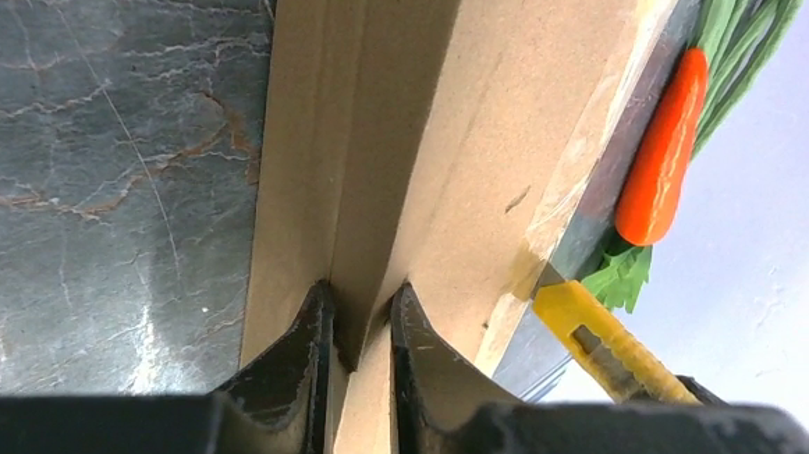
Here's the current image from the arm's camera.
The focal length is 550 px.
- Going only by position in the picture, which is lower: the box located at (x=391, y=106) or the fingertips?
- The fingertips.
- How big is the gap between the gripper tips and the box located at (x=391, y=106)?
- About 0.064 m.
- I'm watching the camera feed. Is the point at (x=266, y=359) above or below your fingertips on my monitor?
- Below.
